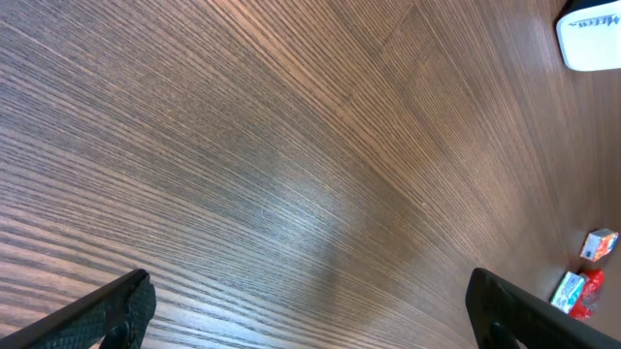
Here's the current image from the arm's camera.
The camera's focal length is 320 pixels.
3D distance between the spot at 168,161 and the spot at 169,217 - 31 millimeters
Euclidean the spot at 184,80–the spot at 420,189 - 208 millimeters
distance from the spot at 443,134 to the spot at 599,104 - 343 millimeters
